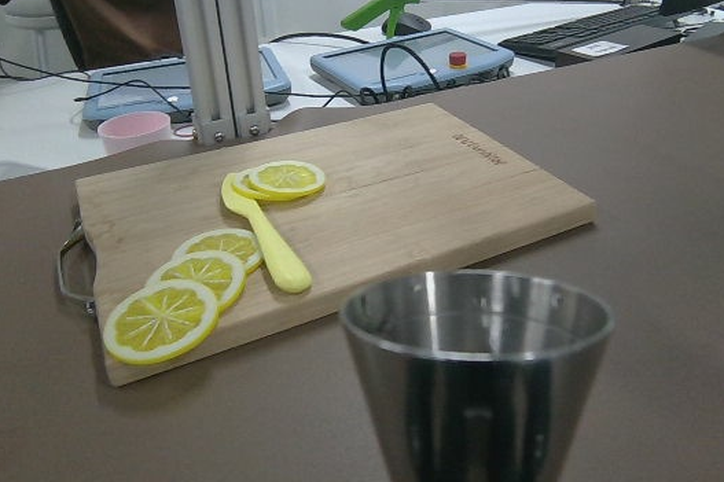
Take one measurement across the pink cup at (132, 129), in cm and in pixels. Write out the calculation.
Physical size ~ 7.4 cm
Edge pixels: (102, 138), (169, 120)
Apparent size = sqrt((169 - 102)**2 + (138 - 120)**2) = 69 px
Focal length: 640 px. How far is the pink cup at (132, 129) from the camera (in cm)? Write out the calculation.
Depth = focal length * physical size / apparent size = 640 * 7.4 / 69 = 68.6 cm
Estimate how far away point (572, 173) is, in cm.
53.8
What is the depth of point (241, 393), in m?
0.328
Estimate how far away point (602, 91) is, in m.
0.716
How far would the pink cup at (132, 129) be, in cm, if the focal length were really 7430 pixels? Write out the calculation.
Depth = focal length * physical size / apparent size = 7430 * 7.4 / 69 = 796.8 cm
